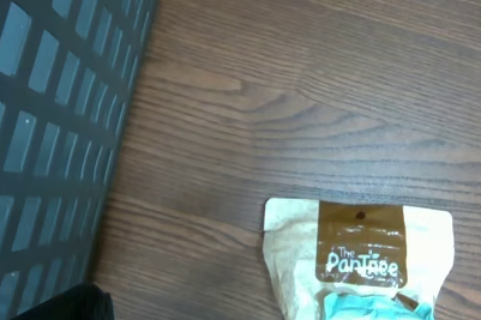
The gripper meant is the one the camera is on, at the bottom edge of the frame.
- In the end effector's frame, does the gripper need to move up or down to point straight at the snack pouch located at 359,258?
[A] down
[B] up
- [A] down
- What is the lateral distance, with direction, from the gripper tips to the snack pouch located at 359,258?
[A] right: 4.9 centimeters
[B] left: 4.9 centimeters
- [A] right: 4.9 centimeters
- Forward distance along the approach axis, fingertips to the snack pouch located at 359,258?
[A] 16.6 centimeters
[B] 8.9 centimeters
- [A] 16.6 centimeters
